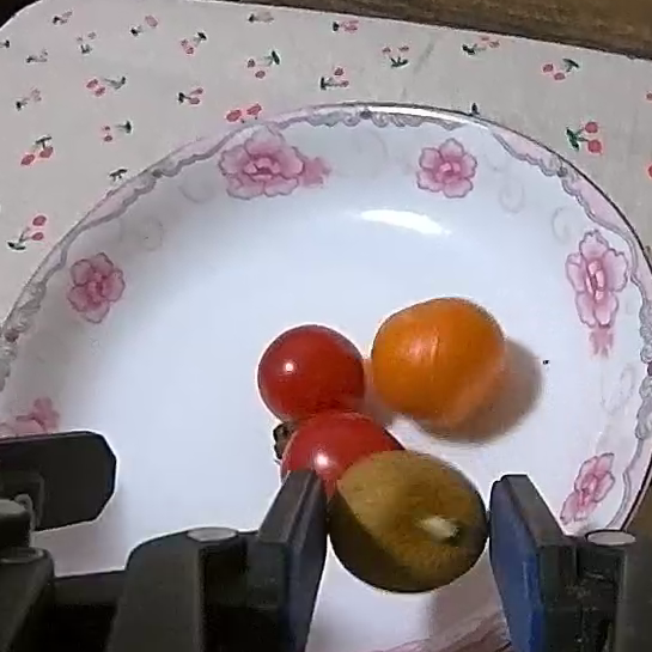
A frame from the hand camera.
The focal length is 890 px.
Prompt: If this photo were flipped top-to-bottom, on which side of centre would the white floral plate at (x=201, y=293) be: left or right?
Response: left

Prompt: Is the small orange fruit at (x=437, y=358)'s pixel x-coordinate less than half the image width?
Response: no

